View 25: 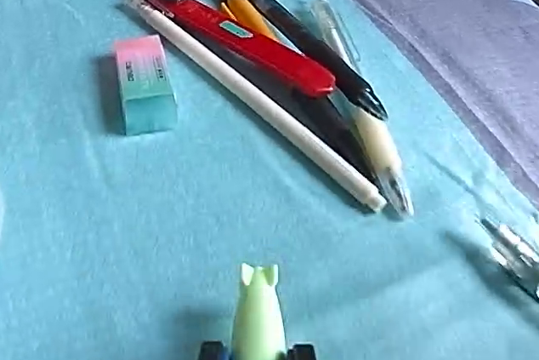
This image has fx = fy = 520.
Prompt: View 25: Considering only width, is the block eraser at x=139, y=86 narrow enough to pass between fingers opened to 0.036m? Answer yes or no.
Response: Yes

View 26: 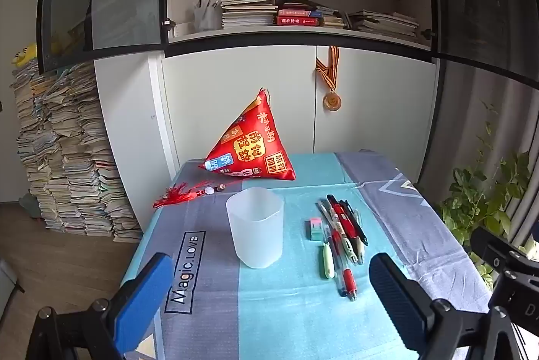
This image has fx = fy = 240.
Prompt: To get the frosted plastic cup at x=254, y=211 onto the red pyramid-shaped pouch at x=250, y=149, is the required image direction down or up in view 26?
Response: Up

